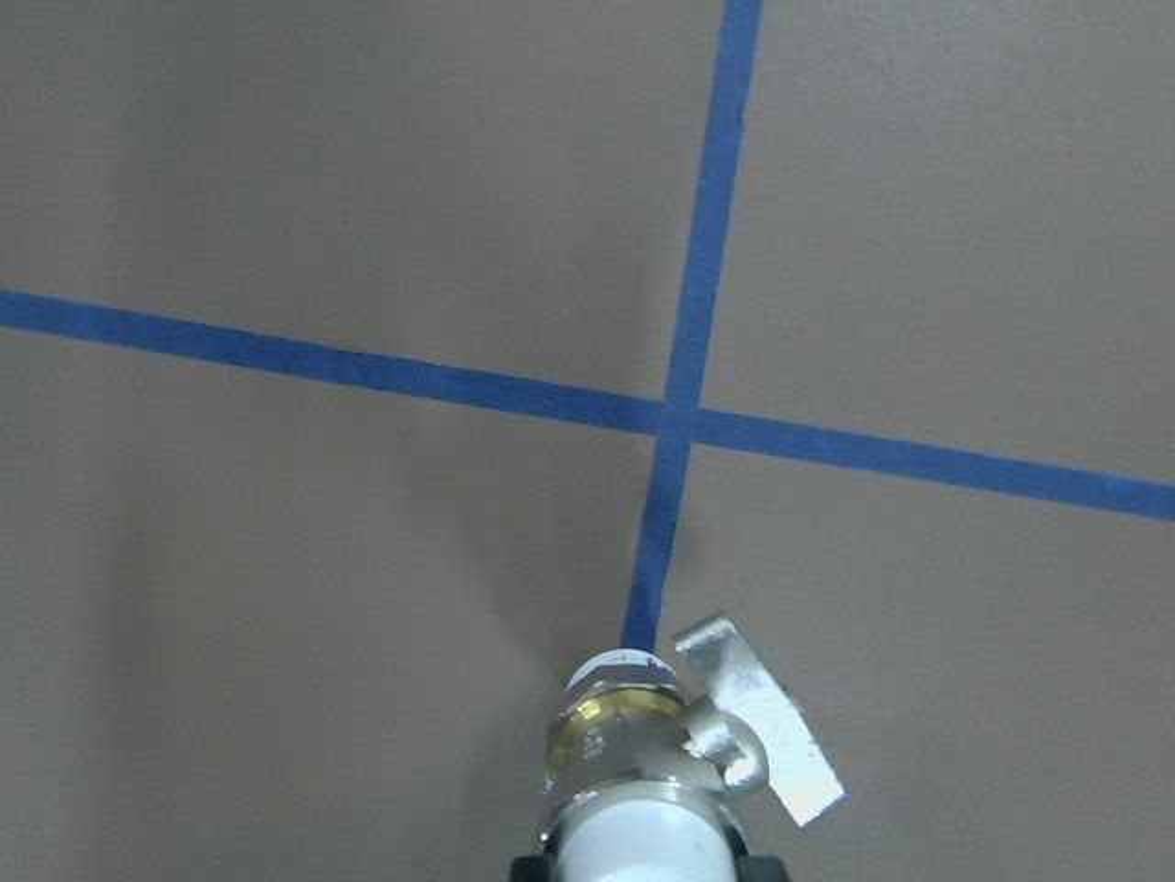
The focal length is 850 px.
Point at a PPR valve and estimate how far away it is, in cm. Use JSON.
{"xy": [639, 750], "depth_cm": 16.9}
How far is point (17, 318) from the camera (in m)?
0.23
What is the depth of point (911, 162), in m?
0.23
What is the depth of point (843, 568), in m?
0.24
